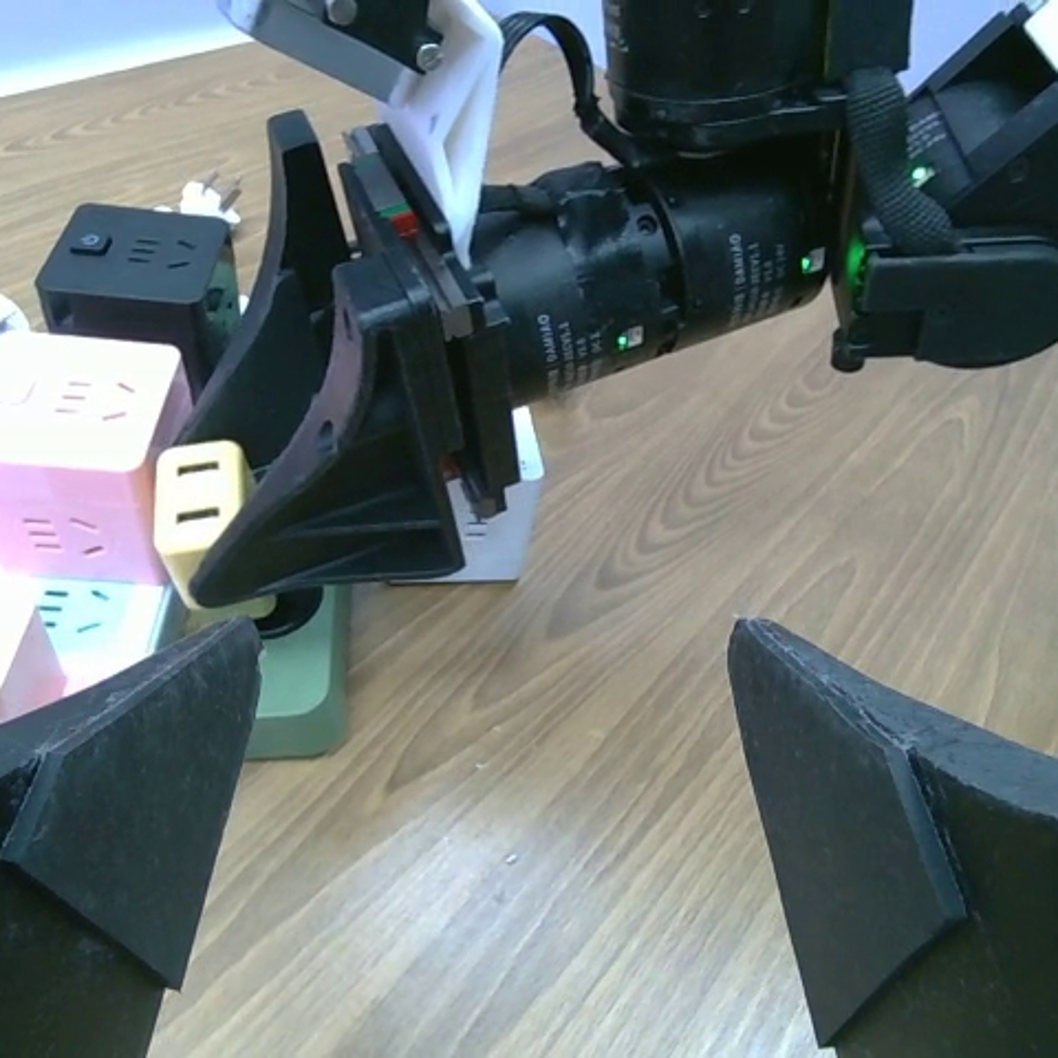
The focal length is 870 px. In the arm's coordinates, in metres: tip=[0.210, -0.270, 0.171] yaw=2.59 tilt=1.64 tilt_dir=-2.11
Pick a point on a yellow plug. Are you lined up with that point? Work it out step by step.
Yellow plug: pixel (201, 479)
Going straight down, the gripper lands at: (434, 949)
Offset right in the image ≈ -0.082 m
Offset up in the image ≈ 0.097 m
Image right, in the arm's axes = (cos(yaw), sin(yaw)) = (cos(2.59), sin(2.59)) = (-0.852, 0.524)
Image up, in the arm's axes = (-sin(yaw), cos(yaw)) = (-0.524, -0.852)
Move = offset right × image right + offset up × image up = -0.082 × (-0.852, 0.524) + 0.097 × (-0.524, -0.852) = (0.019, -0.126) m
Target = tip + move = (0.210, -0.270) + (0.019, -0.126) = (0.229, -0.396) m
Length of the move = √(0.019² + (-0.126)²) = 0.127 m
Lined up (within 0.02 m)? 0.127 ≥ 0.02, so no
